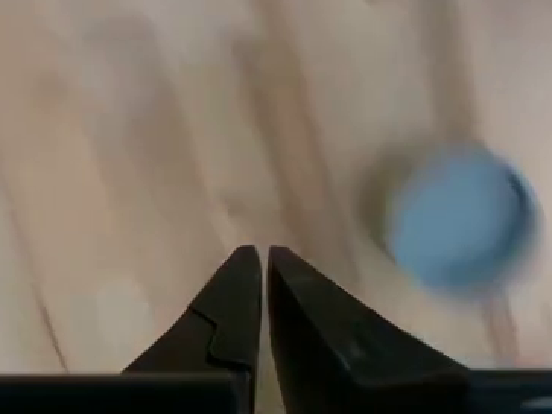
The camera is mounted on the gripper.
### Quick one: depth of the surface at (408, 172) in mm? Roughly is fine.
246

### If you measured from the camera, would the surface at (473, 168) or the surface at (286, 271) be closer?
surface at (286, 271)

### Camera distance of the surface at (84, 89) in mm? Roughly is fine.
221

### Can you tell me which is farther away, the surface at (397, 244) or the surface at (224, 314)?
surface at (397, 244)

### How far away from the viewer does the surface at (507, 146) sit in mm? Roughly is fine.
249

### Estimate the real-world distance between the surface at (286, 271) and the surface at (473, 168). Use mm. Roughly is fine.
151

